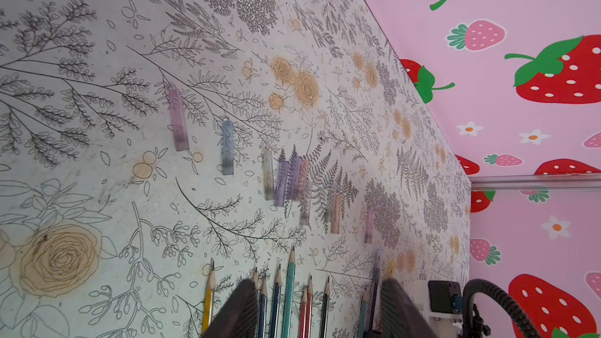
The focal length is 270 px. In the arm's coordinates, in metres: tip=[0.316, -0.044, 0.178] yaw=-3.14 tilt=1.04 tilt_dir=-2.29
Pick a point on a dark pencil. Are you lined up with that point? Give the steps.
Dark pencil: pixel (327, 289)
Going straight down, the gripper lands at: (155, 245)
Error right in the image ≈ 0.197 m
Error up in the image ≈ -0.066 m
Image right, in the arm's axes = (cos(yaw), sin(yaw)) = (cos(-3.14), sin(-3.14)) = (-1.000, -0.002)
Image up, in the arm's axes = (-sin(yaw), cos(yaw)) = (0.002, -1.000)
Move = error right * image right + error up * image up = 0.197 * (-1.000, -0.002) + (-0.066) * (0.002, -1.000) = (-0.197, 0.066) m
Goal = tip + move = (0.316, -0.044) + (-0.197, 0.066) = (0.119, 0.022) m
Distance to move = sqrt((-0.197)^2 + 0.066^2) = 0.208 m
Lined up (within 0.02 m)? 0.208 >= 0.02, so no
